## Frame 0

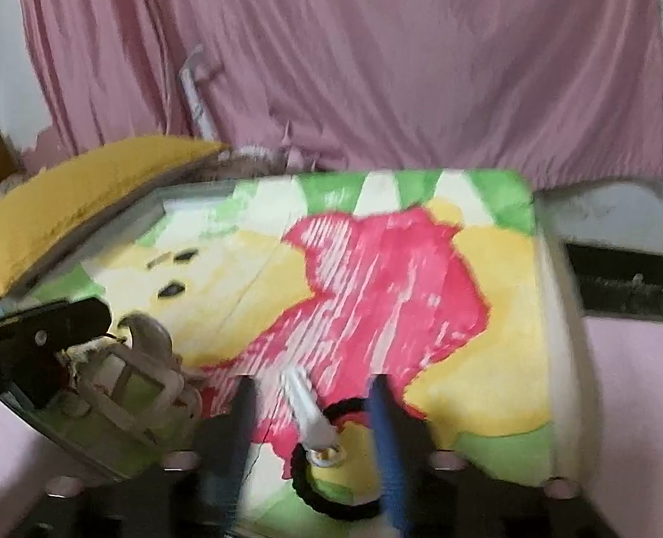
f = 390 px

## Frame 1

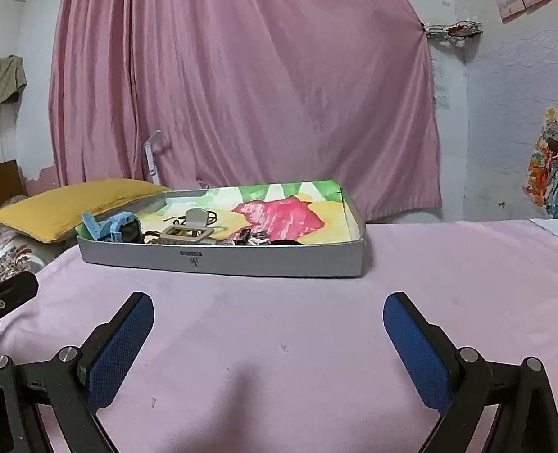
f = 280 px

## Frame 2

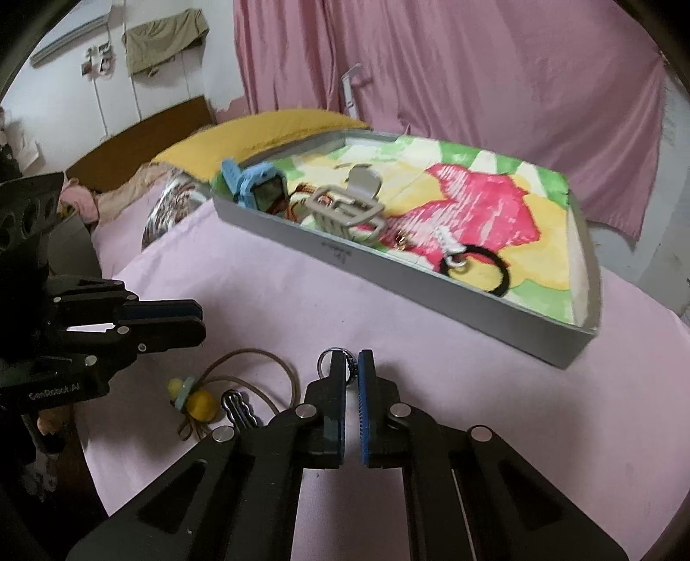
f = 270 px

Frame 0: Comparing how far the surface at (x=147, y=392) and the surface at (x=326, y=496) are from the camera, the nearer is the surface at (x=326, y=496).
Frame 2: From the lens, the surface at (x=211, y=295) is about 18 centimeters away.
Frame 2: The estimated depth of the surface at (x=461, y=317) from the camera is 15 centimeters.
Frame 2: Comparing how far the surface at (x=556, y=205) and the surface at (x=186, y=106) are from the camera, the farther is the surface at (x=186, y=106).
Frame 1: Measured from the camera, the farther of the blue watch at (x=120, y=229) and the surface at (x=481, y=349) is the blue watch at (x=120, y=229).
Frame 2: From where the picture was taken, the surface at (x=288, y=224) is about 18 centimeters away.
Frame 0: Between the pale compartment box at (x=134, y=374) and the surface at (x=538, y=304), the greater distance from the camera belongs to the surface at (x=538, y=304).
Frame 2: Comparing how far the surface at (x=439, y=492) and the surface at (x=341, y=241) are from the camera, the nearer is the surface at (x=439, y=492).
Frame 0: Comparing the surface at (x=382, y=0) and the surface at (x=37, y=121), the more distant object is the surface at (x=37, y=121).
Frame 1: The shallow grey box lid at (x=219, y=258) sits 27 centimeters from the camera.
